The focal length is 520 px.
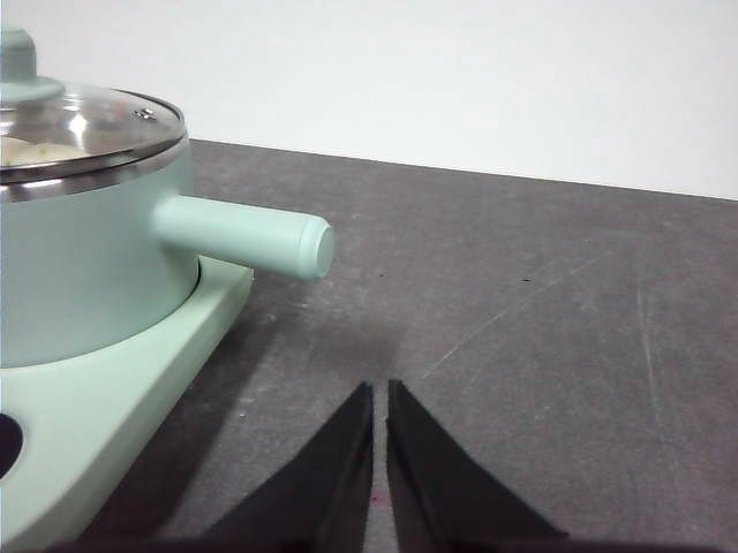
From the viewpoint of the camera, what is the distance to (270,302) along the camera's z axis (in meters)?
0.40

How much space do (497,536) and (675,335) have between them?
15.44 inches

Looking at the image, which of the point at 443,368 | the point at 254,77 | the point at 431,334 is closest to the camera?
the point at 443,368

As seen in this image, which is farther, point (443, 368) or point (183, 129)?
point (443, 368)

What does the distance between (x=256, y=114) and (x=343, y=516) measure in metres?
0.71

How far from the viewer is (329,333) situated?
369 mm

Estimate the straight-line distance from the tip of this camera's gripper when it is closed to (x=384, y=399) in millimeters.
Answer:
197

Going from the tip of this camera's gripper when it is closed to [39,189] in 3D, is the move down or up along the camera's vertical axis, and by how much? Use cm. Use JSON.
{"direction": "up", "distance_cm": 6.4}

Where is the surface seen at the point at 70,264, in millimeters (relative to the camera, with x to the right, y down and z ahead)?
(-133, -4, 226)

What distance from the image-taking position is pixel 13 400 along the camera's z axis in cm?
21.9

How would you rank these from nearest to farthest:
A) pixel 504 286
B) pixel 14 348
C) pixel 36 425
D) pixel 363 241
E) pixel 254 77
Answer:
1. pixel 36 425
2. pixel 14 348
3. pixel 504 286
4. pixel 363 241
5. pixel 254 77

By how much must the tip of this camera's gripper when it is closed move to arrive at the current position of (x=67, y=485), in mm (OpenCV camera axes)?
(-112, 46, 64)

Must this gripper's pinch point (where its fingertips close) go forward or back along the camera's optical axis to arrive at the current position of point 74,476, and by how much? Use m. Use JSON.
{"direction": "forward", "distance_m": 0.067}

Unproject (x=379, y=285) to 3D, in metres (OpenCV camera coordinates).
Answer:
(0.001, 0.009, 0.432)

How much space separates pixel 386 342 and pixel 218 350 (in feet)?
0.37

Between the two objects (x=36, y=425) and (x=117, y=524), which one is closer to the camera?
(x=36, y=425)

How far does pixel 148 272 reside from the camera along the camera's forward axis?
257 mm

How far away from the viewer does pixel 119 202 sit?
23.1 centimetres

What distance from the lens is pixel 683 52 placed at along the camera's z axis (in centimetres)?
61.0

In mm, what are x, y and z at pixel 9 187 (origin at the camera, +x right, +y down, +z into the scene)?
(-142, -34, 202)

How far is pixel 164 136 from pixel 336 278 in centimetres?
20.4

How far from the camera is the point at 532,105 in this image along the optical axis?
2.176 ft

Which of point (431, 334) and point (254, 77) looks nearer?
point (431, 334)

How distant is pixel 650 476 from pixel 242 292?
0.26 meters

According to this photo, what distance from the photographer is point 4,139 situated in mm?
260

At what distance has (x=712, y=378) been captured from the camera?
0.36 metres

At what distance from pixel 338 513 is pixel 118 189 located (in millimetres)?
201
